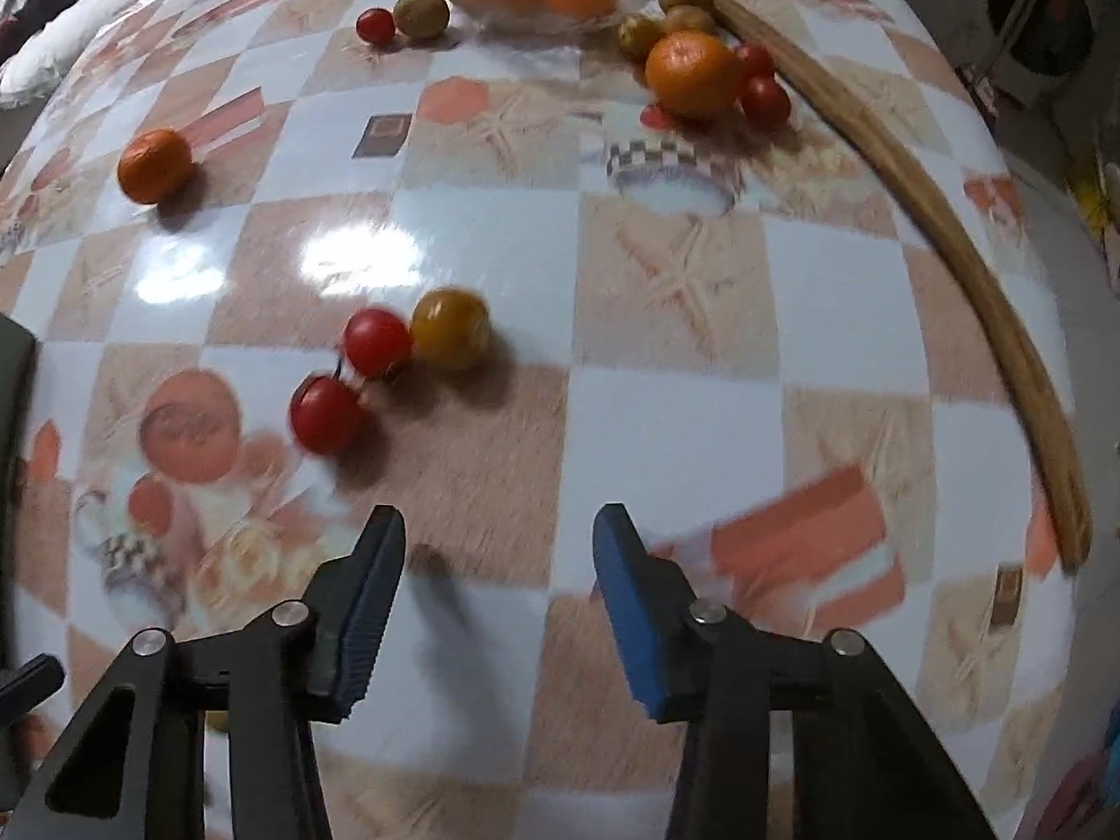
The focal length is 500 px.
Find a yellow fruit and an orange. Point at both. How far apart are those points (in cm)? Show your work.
Yellow fruit: at (448, 321), depth ≈ 13.0 cm
Orange: at (694, 74), depth ≈ 14.0 cm
Offset in the image plane ≈ 12.7 cm
Depth offset = 14.0 − 13.0 = 1.0 cm
Total distance = √(offset in the image plane² + depth offset²) = √(12.7² + 1.0²) = 12.7 cm
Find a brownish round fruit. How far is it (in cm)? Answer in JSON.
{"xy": [157, 165], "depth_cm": 16.5}
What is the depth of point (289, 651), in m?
0.068
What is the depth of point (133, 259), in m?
0.181
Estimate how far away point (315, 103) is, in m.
0.191
